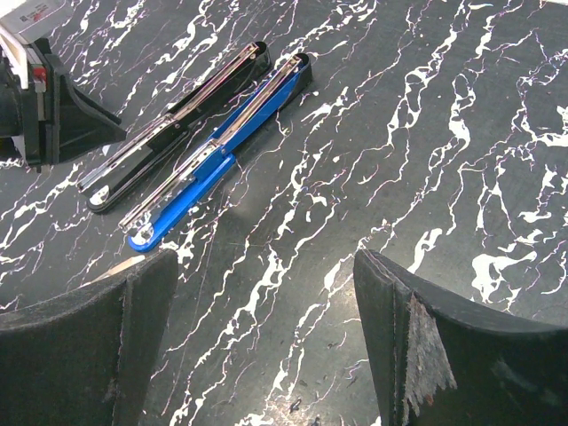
Query: Please tell me whether point [445, 285] or point [314, 73] is farther from the camera.
Result: point [314, 73]
Query: How far is point [548, 263] to point [445, 285]? I need it in meters.
Result: They're about 0.081 m apart.
Query: Say the depth of point [548, 263]. I need it in meters.
Result: I'd estimate 0.279 m.
Query: How far is point [441, 56] from me, looking through this camera? I need it in meters.
Result: It's roughly 0.372 m from the lens.
Query: How far do you reckon point [433, 132] is from point [148, 154]? I need it in meters.
Result: It comes to 0.320 m.
Query: Going by depth from the camera, is point [169, 14] the nearer one relative to point [148, 154]? Return a boolean.
Result: false
Query: is point [433, 132] closer than 0.2 m to the camera
Return a boolean.
Result: false
